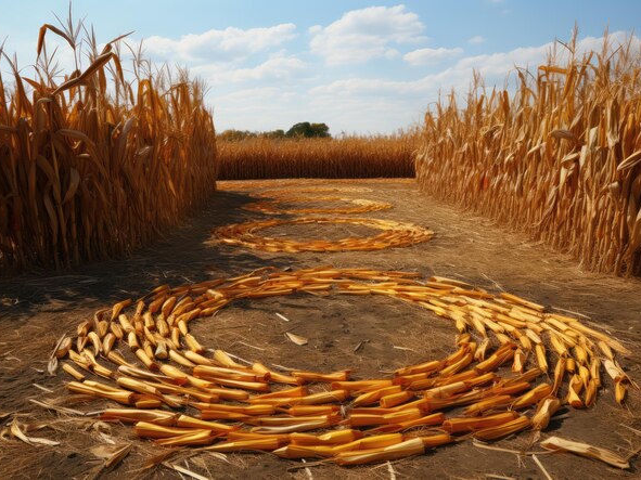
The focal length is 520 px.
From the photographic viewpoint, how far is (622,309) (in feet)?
10.1

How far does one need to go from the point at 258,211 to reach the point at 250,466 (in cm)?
614

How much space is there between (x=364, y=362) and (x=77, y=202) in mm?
2866

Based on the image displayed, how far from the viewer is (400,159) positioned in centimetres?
1643

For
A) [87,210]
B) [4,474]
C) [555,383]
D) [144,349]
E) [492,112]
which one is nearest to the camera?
[4,474]

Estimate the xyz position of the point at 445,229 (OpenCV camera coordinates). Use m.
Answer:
(1.42, -0.12, 5.93)

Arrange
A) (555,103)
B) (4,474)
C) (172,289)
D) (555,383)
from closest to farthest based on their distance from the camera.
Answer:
1. (4,474)
2. (555,383)
3. (172,289)
4. (555,103)

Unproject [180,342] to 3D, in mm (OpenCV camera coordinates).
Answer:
(-698, 514, 2603)

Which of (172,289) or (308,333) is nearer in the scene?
(308,333)

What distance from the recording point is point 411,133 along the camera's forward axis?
1696 centimetres

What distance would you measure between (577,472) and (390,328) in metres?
1.30

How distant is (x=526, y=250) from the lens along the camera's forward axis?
470cm

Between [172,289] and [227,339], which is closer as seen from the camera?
[227,339]

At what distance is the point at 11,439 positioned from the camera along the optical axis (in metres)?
1.76

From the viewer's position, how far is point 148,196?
4867mm

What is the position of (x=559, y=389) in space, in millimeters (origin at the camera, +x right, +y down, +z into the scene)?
(945, 593, 2054)

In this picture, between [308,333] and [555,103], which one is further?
[555,103]

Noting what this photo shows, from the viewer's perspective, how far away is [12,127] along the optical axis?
12.2 feet

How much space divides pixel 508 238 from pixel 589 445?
151 inches

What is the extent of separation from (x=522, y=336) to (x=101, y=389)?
1920mm

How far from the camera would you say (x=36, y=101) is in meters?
3.87

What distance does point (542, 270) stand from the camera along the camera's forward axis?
400 cm

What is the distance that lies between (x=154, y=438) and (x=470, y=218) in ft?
18.5
